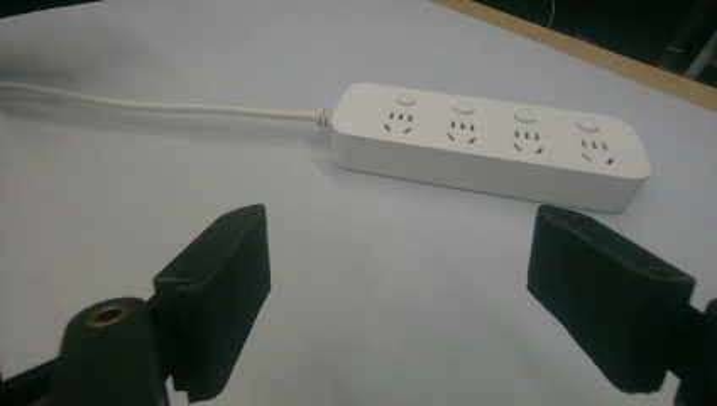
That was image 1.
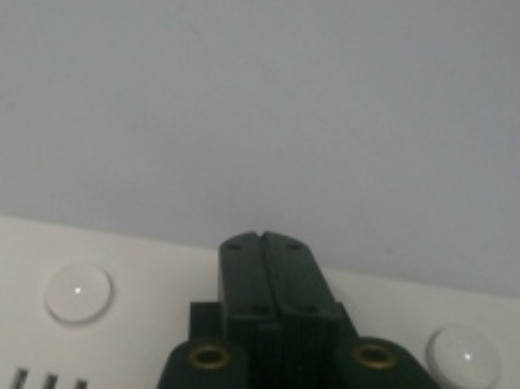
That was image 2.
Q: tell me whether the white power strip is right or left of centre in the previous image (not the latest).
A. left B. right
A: B
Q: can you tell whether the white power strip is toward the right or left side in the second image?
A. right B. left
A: B
